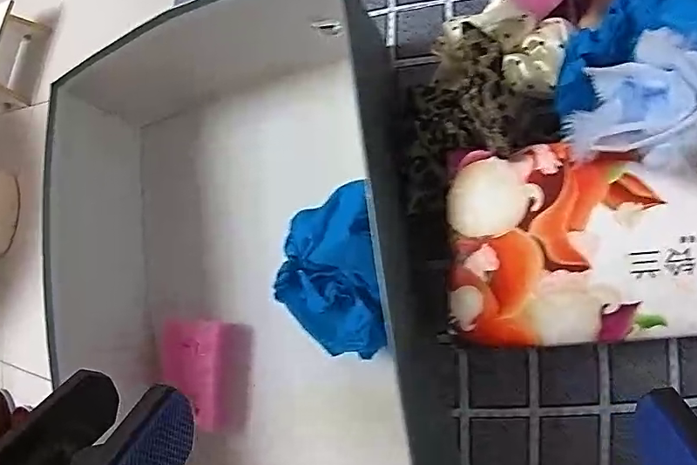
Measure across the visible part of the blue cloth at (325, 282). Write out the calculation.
Actual span ≈ 7.8 cm
Endpoints: (315, 208), (335, 355)
Apparent span = √((335 - 315)² + (355 - 208)²) = 148 px
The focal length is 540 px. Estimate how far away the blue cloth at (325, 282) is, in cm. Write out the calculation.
Depth = focal length · actual span / apparent span = 540 · 7.8 / 148 = 28.5 cm
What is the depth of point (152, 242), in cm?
34.7
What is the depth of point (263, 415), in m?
0.309
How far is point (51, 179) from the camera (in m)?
0.265
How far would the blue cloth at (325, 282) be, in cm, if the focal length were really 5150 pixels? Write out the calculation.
Depth = focal length · actual span / apparent span = 5150 · 7.8 / 148 = 271.4 cm
